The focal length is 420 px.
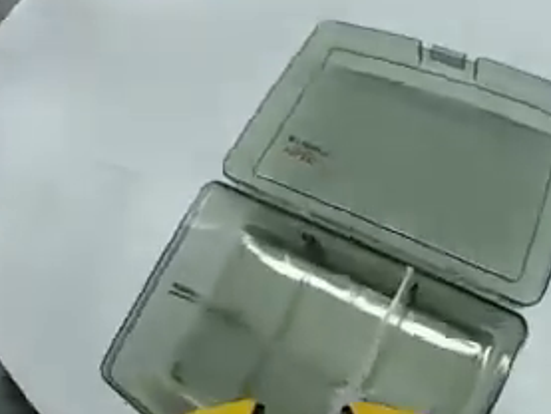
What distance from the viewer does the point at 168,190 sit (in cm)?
27.4

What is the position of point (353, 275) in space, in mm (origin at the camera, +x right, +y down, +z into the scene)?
(40, 35, 210)

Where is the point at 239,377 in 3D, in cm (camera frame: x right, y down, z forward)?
(-1.9, 9.0, 20.8)

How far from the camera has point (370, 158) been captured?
209 millimetres

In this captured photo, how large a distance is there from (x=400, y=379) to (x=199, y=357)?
0.11 m

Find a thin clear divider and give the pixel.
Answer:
(374, 341)

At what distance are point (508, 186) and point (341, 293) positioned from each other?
3.96 inches

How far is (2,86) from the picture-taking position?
44.2 cm

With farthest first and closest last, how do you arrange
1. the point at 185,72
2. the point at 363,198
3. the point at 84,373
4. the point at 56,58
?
the point at 56,58 → the point at 185,72 → the point at 84,373 → the point at 363,198

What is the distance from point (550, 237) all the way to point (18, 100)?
1.650ft

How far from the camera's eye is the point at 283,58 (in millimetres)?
291

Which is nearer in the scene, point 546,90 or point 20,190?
point 546,90

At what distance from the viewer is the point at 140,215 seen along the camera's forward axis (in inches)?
10.75

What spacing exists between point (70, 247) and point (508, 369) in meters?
0.29

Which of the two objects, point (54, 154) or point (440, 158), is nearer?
point (440, 158)

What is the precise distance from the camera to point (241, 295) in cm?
22.7

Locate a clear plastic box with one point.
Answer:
(275,331)

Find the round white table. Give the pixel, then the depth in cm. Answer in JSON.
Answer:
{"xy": [116, 32], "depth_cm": 38.5}

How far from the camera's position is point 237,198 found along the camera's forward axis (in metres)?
0.21

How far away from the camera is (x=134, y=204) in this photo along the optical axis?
0.28m
